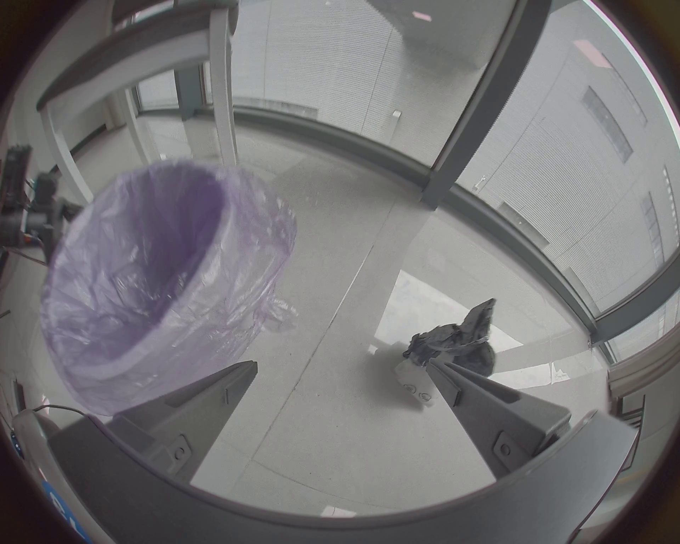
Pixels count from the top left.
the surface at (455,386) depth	6.4 cm.
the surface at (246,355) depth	28.7 cm.
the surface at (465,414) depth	5.5 cm.
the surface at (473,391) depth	5.3 cm.
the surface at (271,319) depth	32.6 cm.
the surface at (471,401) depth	5.3 cm.
